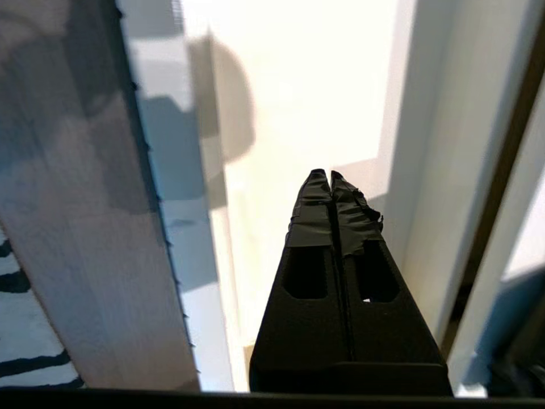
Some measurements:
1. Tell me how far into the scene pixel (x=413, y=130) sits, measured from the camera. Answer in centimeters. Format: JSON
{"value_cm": 28.7}
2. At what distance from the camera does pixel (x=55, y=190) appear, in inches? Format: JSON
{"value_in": 21.4}
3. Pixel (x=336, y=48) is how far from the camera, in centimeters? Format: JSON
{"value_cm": 24.4}
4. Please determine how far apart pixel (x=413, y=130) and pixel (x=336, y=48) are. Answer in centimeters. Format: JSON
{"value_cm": 9.4}
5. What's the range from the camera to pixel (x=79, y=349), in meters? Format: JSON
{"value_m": 0.696}
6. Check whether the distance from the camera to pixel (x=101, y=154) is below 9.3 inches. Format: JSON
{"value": false}
